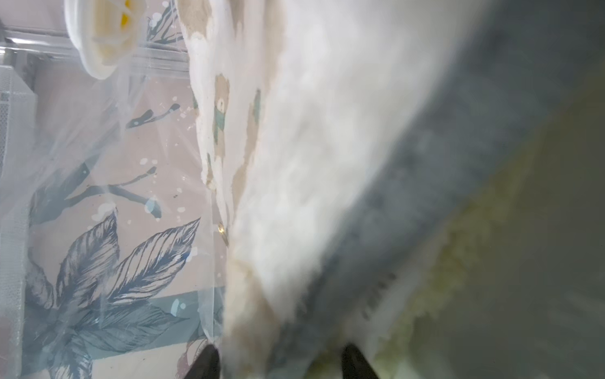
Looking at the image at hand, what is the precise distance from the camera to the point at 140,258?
1.623 ft

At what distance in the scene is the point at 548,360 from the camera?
0.067 m

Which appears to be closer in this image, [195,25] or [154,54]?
[195,25]

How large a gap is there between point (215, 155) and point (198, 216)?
320 mm

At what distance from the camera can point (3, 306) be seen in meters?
0.341

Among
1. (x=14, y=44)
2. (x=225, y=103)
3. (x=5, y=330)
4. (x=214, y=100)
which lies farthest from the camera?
(x=14, y=44)

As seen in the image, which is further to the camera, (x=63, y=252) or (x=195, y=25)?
(x=63, y=252)

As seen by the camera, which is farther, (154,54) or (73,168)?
(154,54)

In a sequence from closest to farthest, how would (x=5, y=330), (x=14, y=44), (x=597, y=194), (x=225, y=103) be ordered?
(x=597, y=194)
(x=225, y=103)
(x=5, y=330)
(x=14, y=44)

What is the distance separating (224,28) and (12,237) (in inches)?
18.98

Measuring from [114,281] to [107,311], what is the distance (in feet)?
0.158

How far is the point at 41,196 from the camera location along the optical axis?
0.452 meters

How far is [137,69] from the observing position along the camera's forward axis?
56.2 cm

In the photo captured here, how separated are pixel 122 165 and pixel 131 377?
36.9 cm

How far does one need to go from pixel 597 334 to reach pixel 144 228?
58.5 cm

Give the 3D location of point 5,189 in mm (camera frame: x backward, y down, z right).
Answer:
(-398, 0, -483)

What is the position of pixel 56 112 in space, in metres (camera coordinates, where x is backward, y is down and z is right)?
(-0.489, -0.138, -0.478)

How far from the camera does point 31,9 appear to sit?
0.447m

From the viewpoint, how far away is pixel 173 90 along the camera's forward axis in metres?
0.594

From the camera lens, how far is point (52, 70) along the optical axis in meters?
0.500

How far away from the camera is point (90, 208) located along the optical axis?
0.480 meters

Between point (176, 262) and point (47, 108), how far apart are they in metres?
0.372

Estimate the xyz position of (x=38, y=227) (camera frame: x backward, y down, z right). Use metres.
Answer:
(-0.441, 0.063, -0.473)
